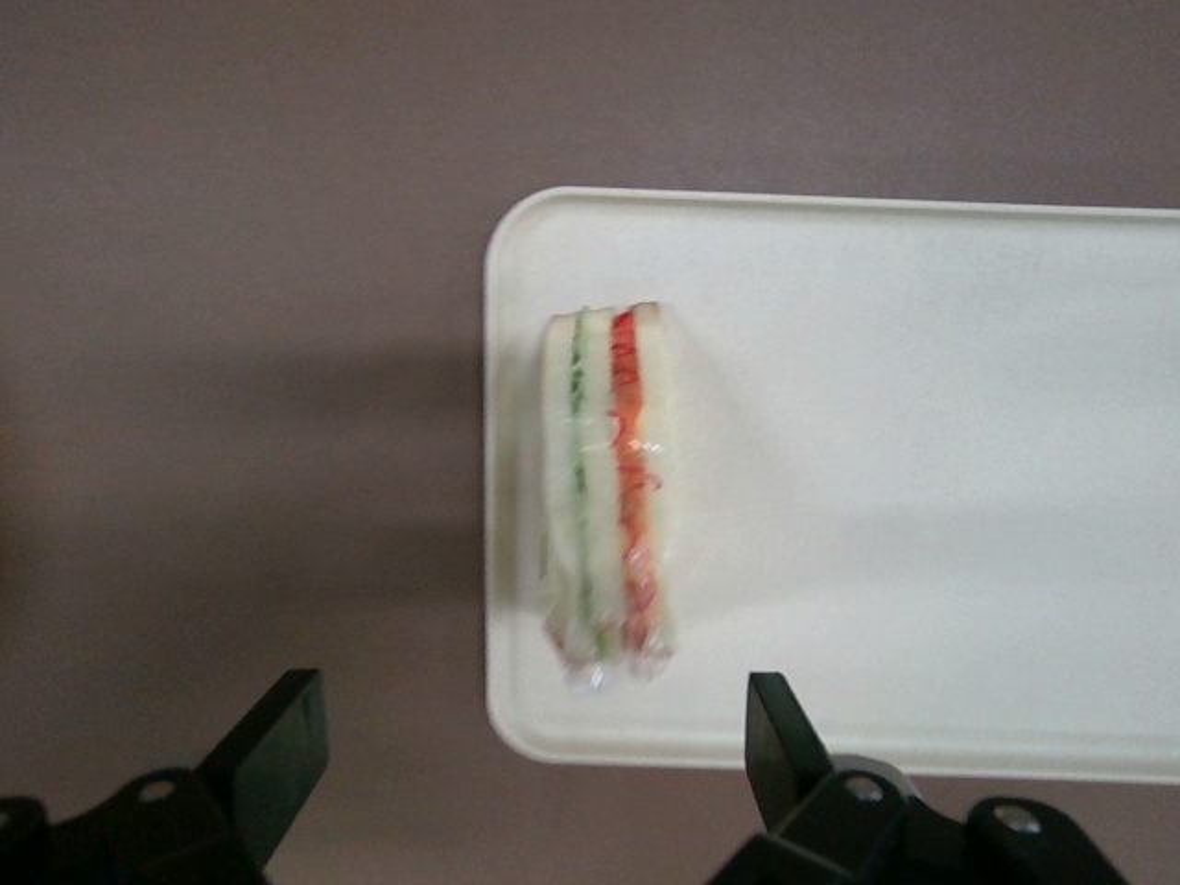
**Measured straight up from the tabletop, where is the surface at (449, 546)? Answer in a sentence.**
Its height is 0.0 centimetres.

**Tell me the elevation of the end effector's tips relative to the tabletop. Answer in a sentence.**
The tips are 17.1 centimetres up.

